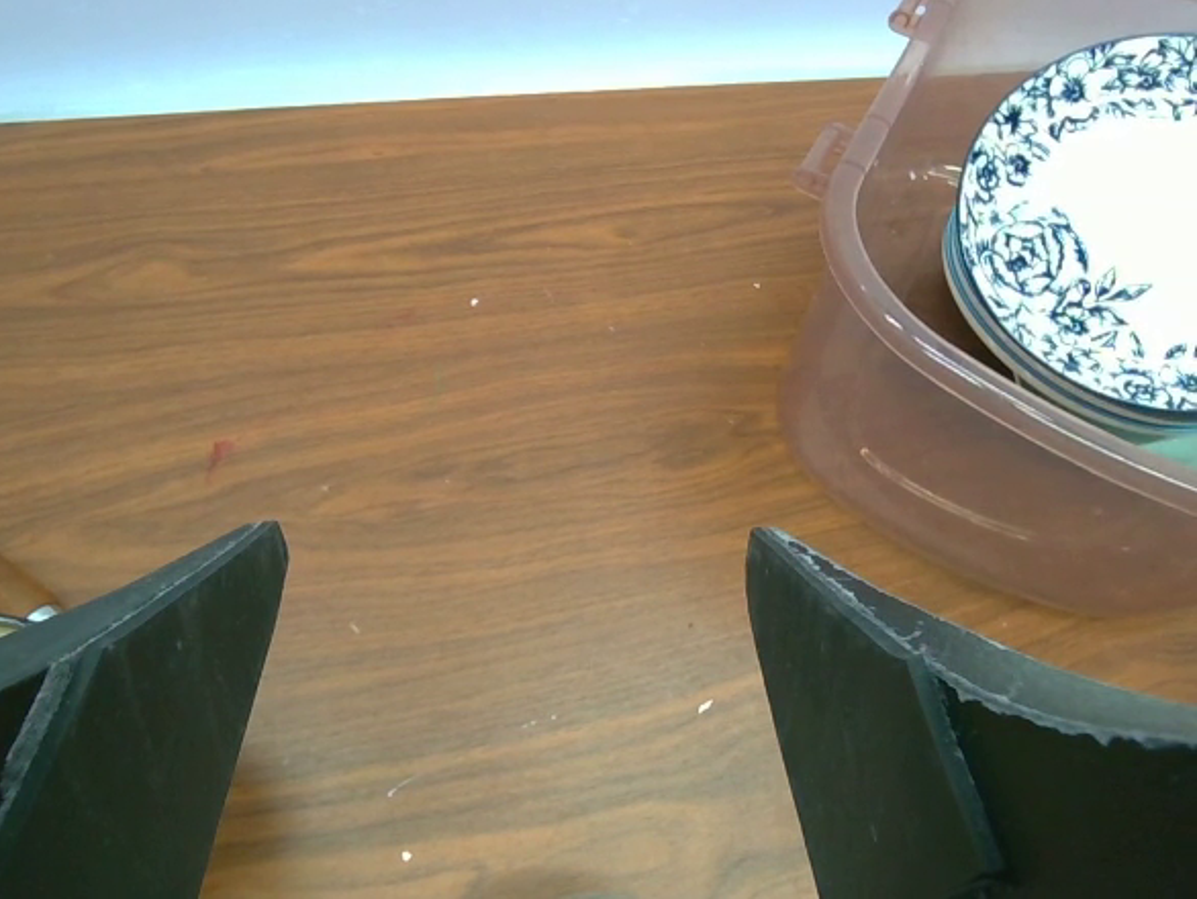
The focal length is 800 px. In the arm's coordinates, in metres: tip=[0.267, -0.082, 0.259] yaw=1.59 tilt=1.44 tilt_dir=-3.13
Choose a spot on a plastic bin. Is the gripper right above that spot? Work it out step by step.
Plastic bin: pixel (1008, 489)
Going straight down, the gripper lands at: (489, 784)
Error right in the image ≈ 0.227 m
Error up in the image ≈ 0.111 m
Image right, in the arm's axes = (cos(yaw), sin(yaw)) = (cos(1.59), sin(1.59)) = (-0.019, 1.000)
Image up, in the arm's axes = (-sin(yaw), cos(yaw)) = (-1.000, -0.019)
Move = error right × image right + error up × image up = 0.227 × (-0.019, 1.000) + 0.111 × (-1.000, -0.019) = (-0.115, 0.225) m
Target = tip + move = (0.267, -0.082) + (-0.115, 0.225) = (0.152, 0.143) m
Distance to move = √((-0.115)² + 0.225²) = 0.253 m
Lined up (within 0.02 m)? 0.253 ≥ 0.02, so no
